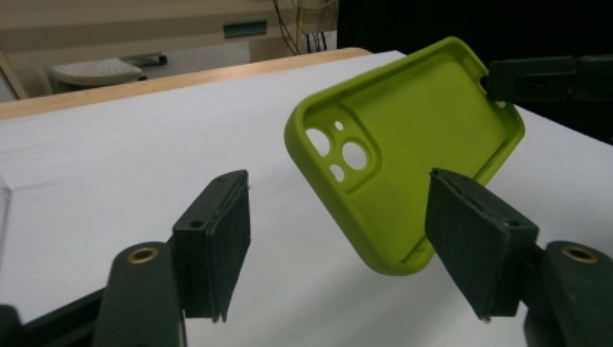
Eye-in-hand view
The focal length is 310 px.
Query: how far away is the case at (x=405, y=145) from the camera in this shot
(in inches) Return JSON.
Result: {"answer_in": 6}
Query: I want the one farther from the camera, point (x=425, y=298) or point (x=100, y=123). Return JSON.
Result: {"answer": "point (x=100, y=123)"}
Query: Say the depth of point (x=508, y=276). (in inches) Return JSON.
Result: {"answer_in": 3}
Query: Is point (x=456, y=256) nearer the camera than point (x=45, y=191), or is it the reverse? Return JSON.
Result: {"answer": "point (x=456, y=256)"}
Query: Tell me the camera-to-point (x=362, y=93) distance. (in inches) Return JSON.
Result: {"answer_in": 6}
